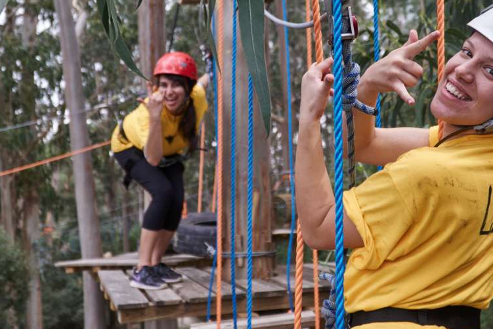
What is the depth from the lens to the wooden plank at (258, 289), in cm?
365.4
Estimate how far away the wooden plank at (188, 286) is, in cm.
367.8
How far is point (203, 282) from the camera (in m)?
4.035
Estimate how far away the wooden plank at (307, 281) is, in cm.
401.2
